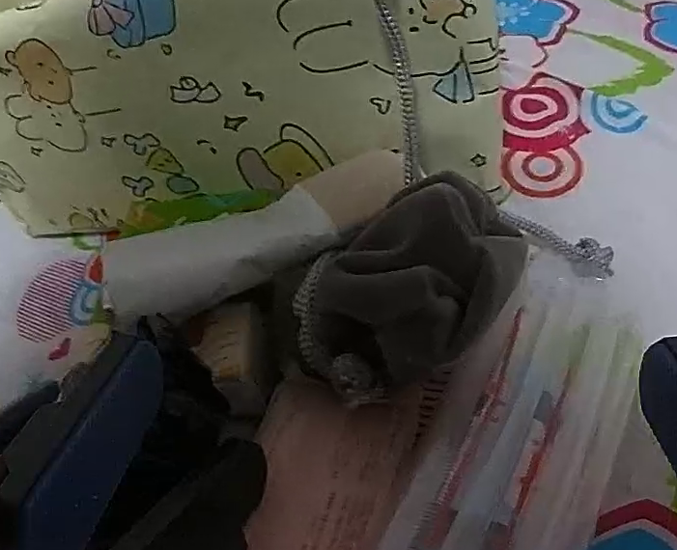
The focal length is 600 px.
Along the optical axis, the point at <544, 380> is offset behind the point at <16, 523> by 2.6 in.
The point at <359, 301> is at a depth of 4.7 in.
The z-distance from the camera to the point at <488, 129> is 6.5 in.
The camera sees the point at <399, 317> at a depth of 4.5 in.
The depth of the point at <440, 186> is 4.8 in.
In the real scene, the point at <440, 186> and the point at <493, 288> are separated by 0.9 in, point to point.
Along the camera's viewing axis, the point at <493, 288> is 4.6 in out.
